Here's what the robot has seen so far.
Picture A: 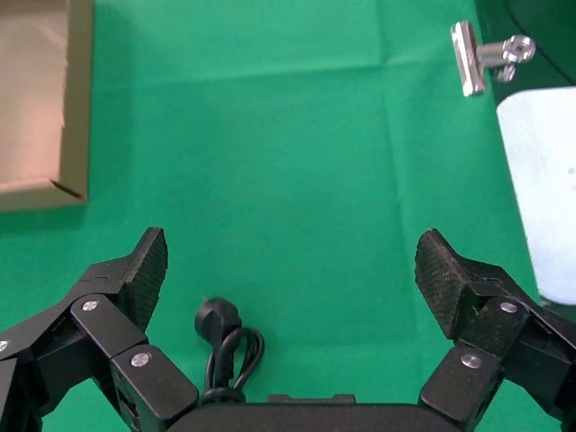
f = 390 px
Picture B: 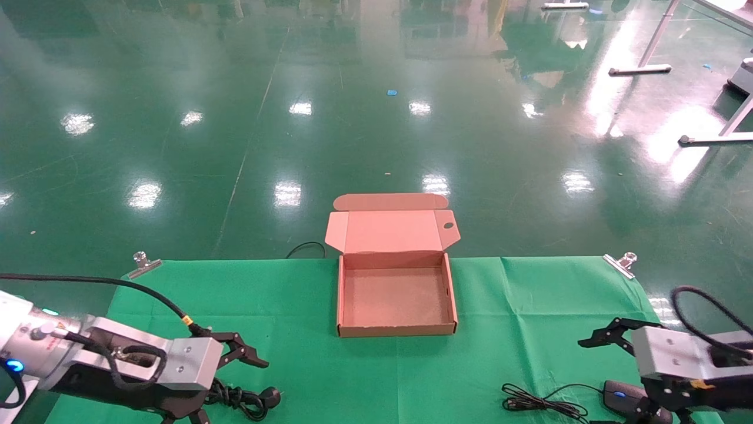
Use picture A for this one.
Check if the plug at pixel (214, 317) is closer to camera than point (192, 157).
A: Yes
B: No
A: Yes
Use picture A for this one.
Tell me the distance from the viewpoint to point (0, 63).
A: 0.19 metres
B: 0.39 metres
B: 0.39 metres
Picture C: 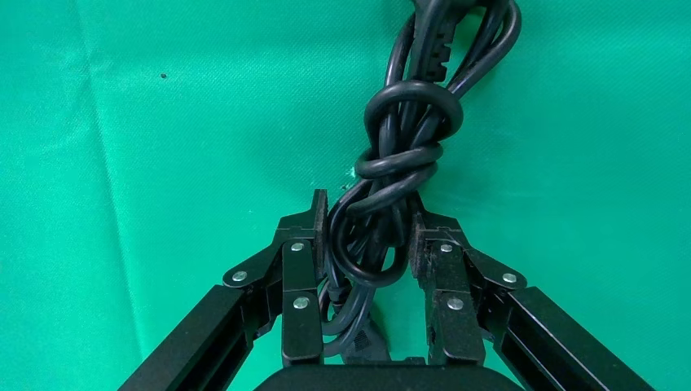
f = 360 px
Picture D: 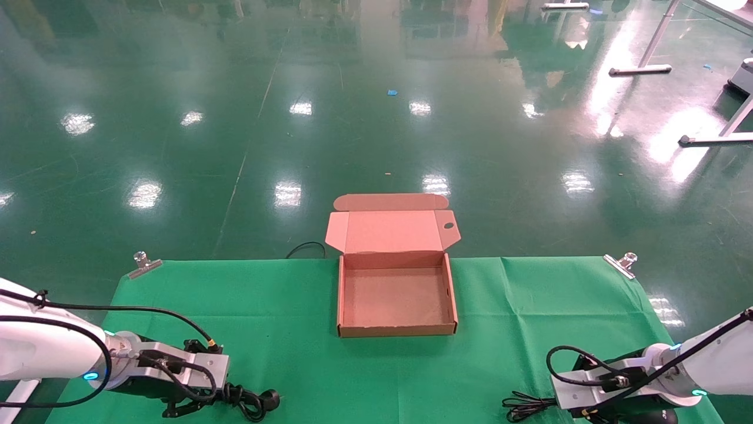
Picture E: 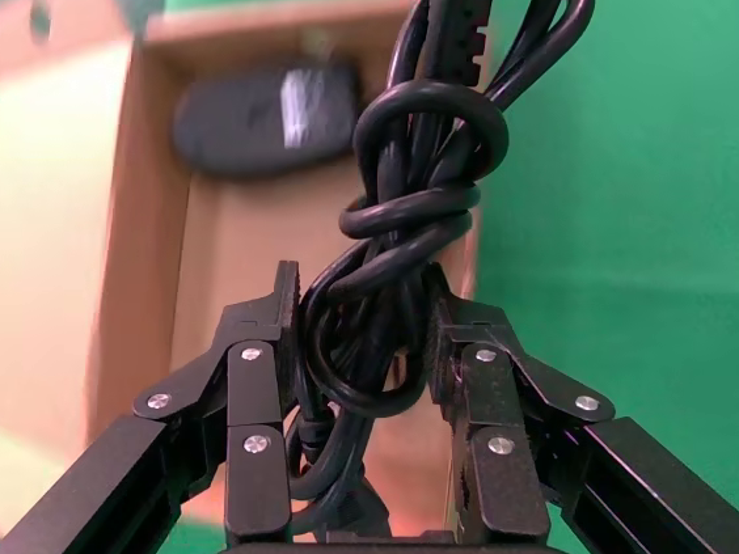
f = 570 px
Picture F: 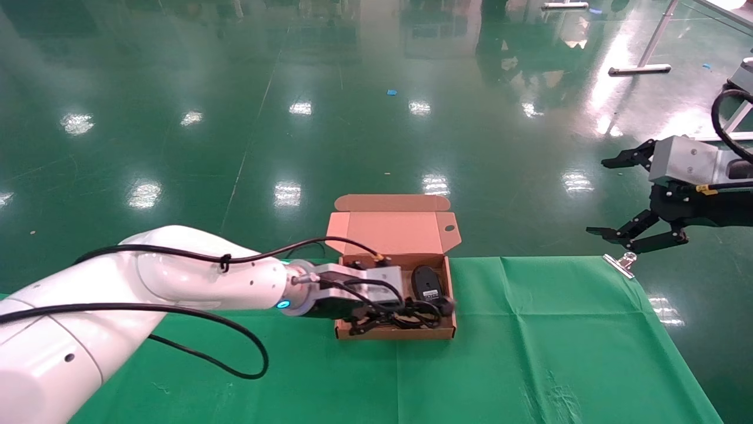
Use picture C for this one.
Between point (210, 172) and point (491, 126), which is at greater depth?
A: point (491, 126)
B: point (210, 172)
B: point (210, 172)
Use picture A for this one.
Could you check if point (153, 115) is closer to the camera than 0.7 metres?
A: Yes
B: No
A: Yes
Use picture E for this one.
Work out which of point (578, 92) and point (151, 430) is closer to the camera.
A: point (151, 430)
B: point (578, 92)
A: point (151, 430)
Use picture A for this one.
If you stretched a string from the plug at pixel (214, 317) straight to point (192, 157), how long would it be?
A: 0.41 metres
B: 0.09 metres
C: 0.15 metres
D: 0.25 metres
C: 0.15 metres
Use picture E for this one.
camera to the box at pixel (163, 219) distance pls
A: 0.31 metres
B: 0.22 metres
A: 0.31 metres
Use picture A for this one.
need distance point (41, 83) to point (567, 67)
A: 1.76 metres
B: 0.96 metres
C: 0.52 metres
C: 0.52 metres
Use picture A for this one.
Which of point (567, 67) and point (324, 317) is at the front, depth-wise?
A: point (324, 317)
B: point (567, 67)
A: point (324, 317)
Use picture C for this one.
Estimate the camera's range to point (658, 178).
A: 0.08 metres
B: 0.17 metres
B: 0.17 metres
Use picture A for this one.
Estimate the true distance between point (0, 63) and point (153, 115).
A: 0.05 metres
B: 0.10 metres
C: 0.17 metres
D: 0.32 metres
C: 0.17 metres
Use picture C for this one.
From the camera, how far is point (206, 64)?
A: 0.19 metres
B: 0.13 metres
A: 0.19 metres
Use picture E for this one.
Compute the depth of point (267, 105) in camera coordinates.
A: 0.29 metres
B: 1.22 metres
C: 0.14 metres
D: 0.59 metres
A: 0.29 metres
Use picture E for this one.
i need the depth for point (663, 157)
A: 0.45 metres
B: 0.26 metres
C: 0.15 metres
B: 0.26 metres
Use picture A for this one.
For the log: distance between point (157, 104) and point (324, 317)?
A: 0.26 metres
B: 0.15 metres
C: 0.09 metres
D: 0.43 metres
A: 0.26 metres
